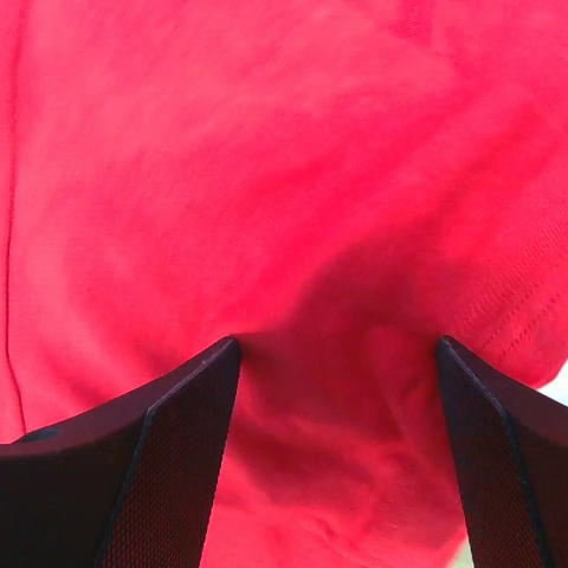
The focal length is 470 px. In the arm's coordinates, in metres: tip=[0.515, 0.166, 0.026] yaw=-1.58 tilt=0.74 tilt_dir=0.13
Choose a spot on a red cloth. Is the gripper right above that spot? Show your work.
Red cloth: pixel (330, 182)
Spot straight below the gripper: (334, 347)
Offset right in the picture ≈ 0.000 m
Offset up in the picture ≈ 0.052 m
Picture right, in the arm's axes = (cos(yaw), sin(yaw)) = (cos(-1.58), sin(-1.58)) = (-0.009, -1.000)
Picture up, in the arm's axes = (-sin(yaw), cos(yaw)) = (1.000, -0.009)
Move = offset right × picture right + offset up × picture up = 0.000 × (-0.009, -1.000) + 0.052 × (1.000, -0.009) = (0.052, 0.000) m
Goal = tip + move = (0.515, 0.166) + (0.052, 0.000) = (0.567, 0.166) m
Distance to move = √(0.052² + 0.000²) = 0.052 m
Lined up (within 0.02 m)? 0.052 ≥ 0.02, so no
